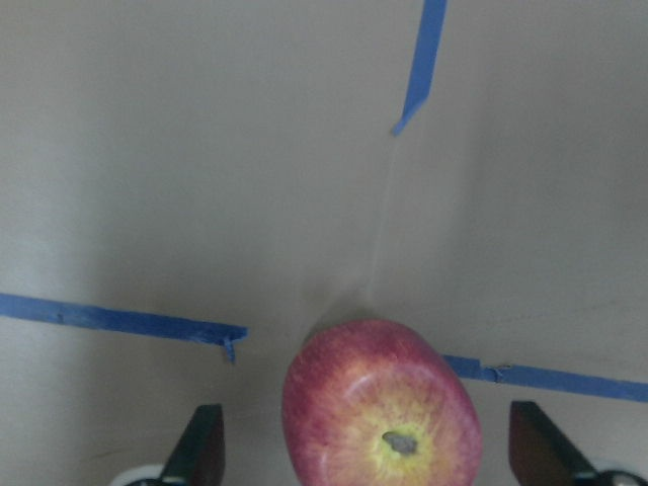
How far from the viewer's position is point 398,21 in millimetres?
200

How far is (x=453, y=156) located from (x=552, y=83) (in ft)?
0.181

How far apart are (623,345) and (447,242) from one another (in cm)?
10.3

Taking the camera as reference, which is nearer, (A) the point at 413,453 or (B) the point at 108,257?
(A) the point at 413,453

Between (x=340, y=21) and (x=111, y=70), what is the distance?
0.097m

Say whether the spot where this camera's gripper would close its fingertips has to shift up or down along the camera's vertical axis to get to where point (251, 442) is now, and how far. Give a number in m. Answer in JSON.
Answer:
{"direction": "down", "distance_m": 0.034}

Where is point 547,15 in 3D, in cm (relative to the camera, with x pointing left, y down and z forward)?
(-9.7, -10.1, 20.5)

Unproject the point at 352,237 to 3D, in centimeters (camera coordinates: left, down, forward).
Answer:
(-1.2, -0.3, 20.9)

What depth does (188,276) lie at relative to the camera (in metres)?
0.205

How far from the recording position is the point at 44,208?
0.197m

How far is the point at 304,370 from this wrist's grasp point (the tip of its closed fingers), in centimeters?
2.6

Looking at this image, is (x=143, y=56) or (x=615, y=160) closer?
(x=143, y=56)

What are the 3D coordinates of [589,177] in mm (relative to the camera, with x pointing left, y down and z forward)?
(-121, -31, 216)

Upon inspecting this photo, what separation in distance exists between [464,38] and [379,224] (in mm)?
88

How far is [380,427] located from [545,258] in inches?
4.66

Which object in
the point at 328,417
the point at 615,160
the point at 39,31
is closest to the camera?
the point at 328,417

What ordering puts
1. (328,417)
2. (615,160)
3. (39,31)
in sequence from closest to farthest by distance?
1. (328,417)
2. (39,31)
3. (615,160)

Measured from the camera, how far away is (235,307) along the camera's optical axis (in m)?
0.208

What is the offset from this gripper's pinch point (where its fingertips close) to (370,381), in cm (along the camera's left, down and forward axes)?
(-0.2, -1.3, -0.6)

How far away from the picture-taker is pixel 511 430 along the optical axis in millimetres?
143

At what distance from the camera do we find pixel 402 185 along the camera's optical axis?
20.9cm

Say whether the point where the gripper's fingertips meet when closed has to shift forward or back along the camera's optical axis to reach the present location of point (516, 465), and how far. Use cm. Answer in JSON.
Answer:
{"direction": "back", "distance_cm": 2.0}

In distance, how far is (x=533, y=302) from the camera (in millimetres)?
220

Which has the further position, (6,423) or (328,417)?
(6,423)

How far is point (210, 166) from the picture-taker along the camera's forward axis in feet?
0.658

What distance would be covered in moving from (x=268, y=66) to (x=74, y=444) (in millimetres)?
187

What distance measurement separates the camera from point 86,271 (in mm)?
201
